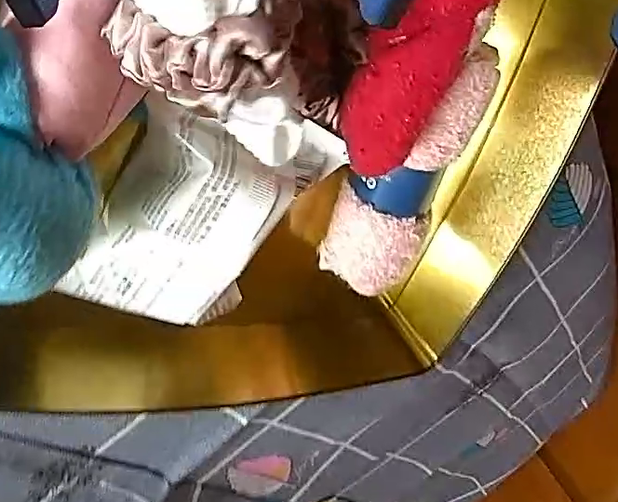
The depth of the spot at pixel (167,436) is thirty-five centimetres.
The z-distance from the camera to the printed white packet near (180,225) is twenty centimetres.
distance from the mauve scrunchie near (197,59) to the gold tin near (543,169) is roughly twenty centimetres
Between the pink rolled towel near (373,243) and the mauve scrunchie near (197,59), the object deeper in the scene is the pink rolled towel.
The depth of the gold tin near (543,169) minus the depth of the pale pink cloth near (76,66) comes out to thirteen centimetres.
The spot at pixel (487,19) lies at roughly eighteen centimetres from the camera.
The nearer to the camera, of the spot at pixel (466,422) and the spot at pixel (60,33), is the spot at pixel (60,33).
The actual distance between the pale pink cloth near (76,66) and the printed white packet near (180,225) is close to seven centimetres.
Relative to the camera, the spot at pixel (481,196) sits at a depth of thirty centimetres.
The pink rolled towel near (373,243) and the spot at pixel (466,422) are thirty-nine centimetres apart.
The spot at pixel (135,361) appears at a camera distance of twenty-five centimetres.
